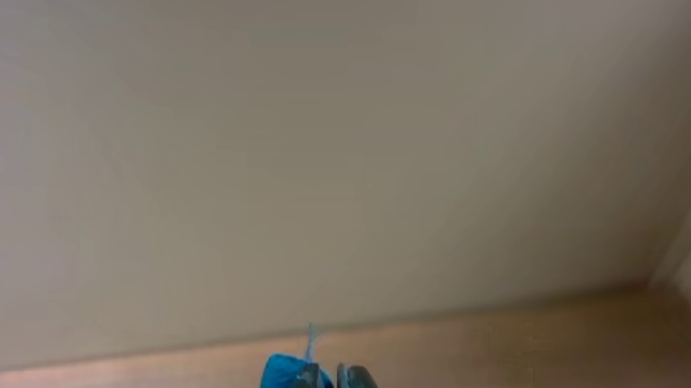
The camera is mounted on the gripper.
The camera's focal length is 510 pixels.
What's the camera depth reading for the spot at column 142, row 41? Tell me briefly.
Somewhere near 47.8 cm.
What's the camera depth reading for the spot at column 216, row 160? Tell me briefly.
Somewhere near 57.6 cm.
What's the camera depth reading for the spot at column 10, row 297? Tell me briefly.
Somewhere near 69.9 cm.
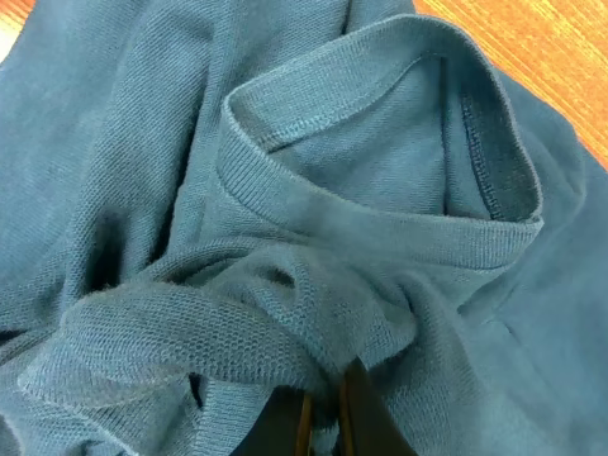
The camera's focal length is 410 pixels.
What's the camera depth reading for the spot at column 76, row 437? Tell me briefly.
Somewhere near 12.7 cm.
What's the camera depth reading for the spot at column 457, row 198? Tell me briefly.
Somewhere near 17.3 cm.
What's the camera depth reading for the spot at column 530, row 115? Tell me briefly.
Somewhere near 19.6 cm.
